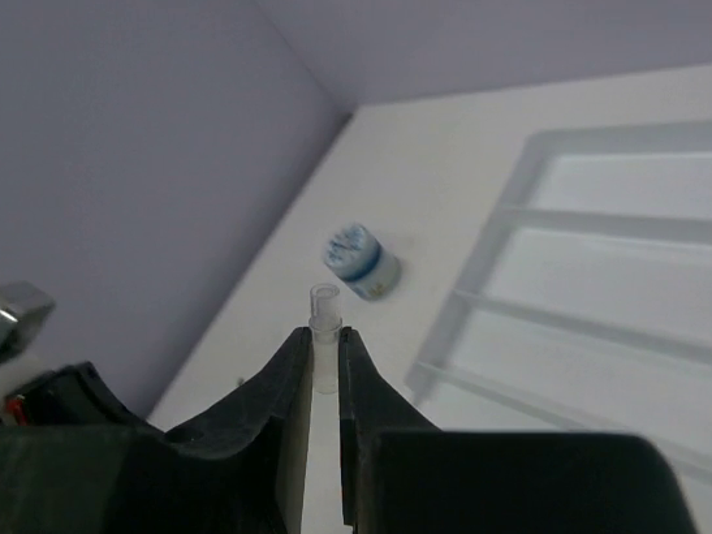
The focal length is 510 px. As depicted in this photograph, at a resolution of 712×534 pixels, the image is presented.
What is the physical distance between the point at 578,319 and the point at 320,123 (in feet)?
2.142

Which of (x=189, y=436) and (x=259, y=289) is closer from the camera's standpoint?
(x=189, y=436)

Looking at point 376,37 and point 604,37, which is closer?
point 604,37

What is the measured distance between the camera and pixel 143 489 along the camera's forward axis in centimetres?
3.3

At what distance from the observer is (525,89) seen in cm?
67.5

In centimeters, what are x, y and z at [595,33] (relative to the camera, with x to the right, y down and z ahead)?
(25.9, -25.3, 55.7)

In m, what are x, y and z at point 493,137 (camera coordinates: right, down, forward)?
(0.176, -0.165, 0.658)

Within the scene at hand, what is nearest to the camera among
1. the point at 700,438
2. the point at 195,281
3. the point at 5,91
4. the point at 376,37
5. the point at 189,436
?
the point at 189,436

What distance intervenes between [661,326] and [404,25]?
1.670ft

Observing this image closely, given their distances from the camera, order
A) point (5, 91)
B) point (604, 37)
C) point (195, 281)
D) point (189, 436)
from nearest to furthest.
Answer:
point (189, 436) < point (604, 37) < point (5, 91) < point (195, 281)

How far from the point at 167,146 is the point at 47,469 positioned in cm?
81.5

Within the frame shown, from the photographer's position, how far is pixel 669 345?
38.3cm

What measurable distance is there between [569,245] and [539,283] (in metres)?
0.047

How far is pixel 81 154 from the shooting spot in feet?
2.302

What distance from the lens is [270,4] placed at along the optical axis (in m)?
0.816

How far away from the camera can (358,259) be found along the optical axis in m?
0.573

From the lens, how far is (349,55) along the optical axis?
0.816 m

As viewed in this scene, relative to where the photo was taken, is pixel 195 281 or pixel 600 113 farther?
pixel 195 281

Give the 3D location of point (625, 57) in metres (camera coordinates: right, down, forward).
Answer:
(0.295, -0.229, 0.564)

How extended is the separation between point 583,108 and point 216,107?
21.33 inches

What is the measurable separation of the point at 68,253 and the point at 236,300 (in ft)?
0.812

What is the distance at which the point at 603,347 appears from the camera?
0.419 meters

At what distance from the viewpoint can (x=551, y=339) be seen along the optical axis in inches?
17.73
